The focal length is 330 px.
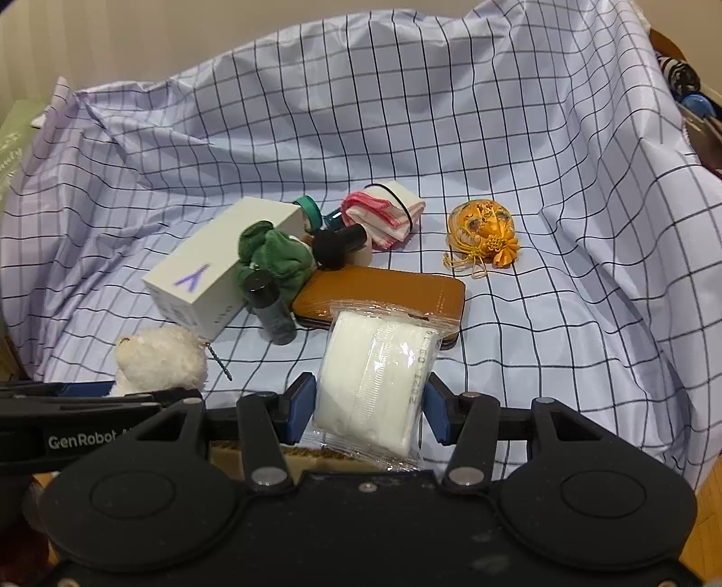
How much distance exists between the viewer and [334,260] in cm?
33.4

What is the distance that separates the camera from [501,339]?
27.1cm

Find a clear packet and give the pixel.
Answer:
(377,382)

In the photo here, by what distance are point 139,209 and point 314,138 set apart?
319 millimetres

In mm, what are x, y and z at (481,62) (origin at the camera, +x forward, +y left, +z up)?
(367, -153, 324)

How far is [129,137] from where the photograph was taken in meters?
0.41

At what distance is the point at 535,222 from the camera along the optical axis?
40.3 cm

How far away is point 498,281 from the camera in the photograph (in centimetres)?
33.1

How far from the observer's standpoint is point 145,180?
0.46 meters

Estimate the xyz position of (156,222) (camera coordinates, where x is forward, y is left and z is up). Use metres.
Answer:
(0.463, 0.351, 0.122)

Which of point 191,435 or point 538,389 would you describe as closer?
point 191,435

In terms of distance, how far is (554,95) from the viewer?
369mm

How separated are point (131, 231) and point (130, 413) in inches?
18.60

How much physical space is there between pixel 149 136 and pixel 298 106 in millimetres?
253

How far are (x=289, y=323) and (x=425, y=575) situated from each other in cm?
27.1

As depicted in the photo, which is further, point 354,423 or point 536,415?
point 354,423

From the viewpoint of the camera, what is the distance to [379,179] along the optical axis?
488mm

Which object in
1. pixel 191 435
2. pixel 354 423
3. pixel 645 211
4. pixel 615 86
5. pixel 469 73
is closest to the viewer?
pixel 191 435
